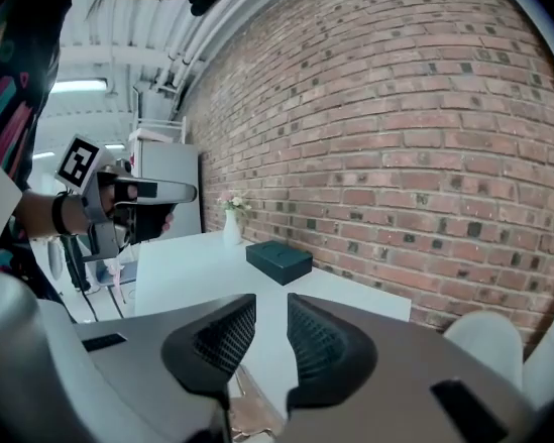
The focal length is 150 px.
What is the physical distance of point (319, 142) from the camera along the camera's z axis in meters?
0.545

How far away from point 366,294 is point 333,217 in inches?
11.41

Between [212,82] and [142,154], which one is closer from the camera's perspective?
[142,154]

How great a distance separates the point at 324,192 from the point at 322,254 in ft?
0.833

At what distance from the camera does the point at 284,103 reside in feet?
2.040

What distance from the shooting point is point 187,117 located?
1717 mm

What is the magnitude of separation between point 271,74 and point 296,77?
197 mm

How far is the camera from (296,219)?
68.6 centimetres

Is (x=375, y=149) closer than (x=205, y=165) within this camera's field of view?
Yes

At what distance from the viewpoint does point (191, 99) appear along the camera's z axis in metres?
1.591

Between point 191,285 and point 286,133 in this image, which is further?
point 286,133

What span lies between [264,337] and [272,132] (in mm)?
814

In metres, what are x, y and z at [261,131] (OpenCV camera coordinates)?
(-0.079, -0.491, 0.755)

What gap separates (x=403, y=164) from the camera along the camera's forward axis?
0.369m

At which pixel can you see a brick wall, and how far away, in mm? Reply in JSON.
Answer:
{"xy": [398, 141], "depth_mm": 363}

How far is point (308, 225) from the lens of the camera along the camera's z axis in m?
0.644

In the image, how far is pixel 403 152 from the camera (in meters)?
0.361

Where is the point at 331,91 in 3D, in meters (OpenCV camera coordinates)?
(0.217, -0.499, 0.462)
